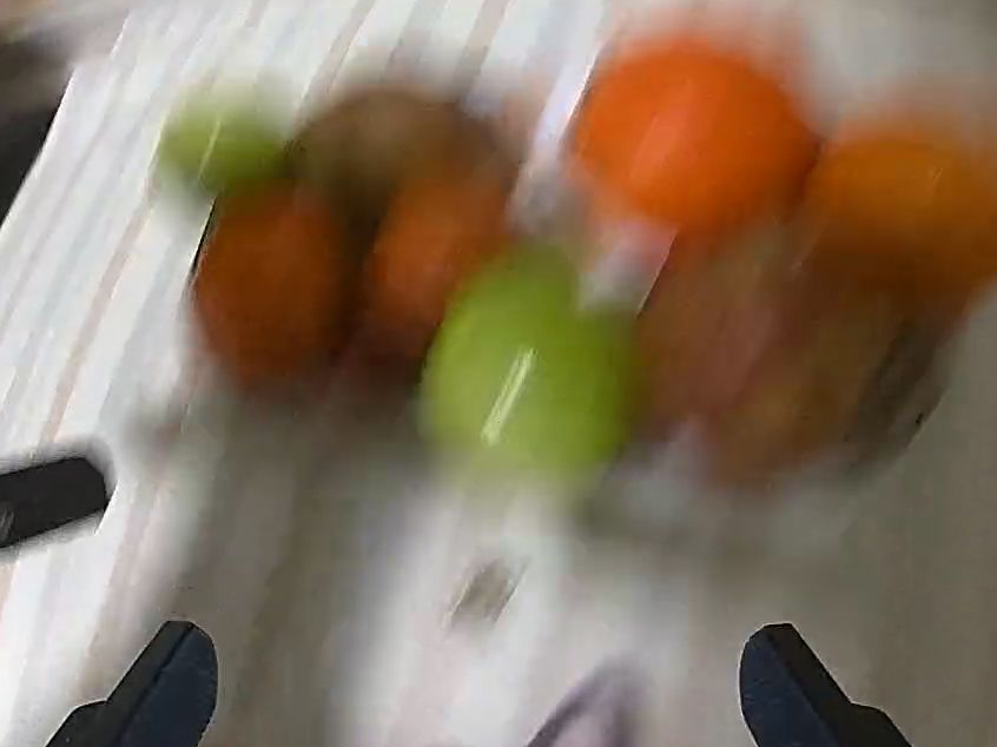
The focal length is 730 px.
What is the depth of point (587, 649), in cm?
21.5
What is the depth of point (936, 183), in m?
0.149
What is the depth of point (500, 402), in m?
0.176
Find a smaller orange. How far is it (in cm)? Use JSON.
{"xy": [916, 192], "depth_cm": 15.1}
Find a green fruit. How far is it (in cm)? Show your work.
Pixel: (529, 378)
Edges: (443, 322), (631, 416)
Size in pixels = √((631 - 443)² + (416 - 322)²) = 210 px
Actual size ≈ 5.3 cm
Distance from the camera = focal length · actual size / size in pixels = 730 · 5.3 / 210 = 18.4 cm
